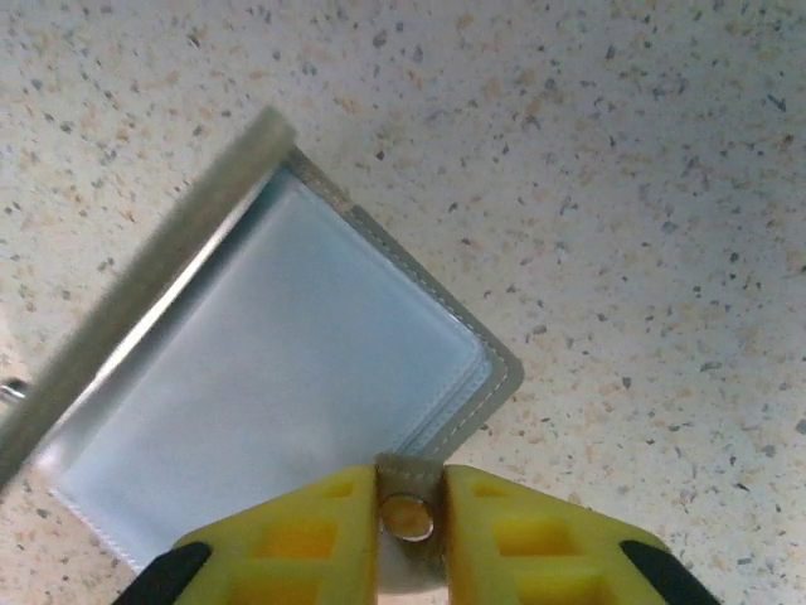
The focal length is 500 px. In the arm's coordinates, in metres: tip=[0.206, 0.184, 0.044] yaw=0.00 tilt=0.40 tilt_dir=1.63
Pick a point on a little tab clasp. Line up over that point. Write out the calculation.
Little tab clasp: pixel (406, 514)
Where the gripper would land: (412, 490)
Gap right in the picture ≈ -0.001 m
Gap up in the picture ≈ 0.000 m
Picture right, in the arm's axes = (cos(yaw), sin(yaw)) = (cos(0.00), sin(0.00)) = (1.000, 0.000)
Picture up, in the arm's axes = (-sin(yaw), cos(yaw)) = (0.000, 1.000)
Move = gap right × picture right + gap up × picture up = -0.001 × (1.000, 0.000) + 0.000 × (0.000, 1.000) = (-0.001, 0.000) m
Goal = tip + move = (0.206, 0.184) + (-0.001, 0.000) = (0.205, 0.184) m
Length of the move = √((-0.001)² + 0.000²) = 0.001 m
Lined up to begin with (within 0.02 m)? 0.001 < 0.02, so yes
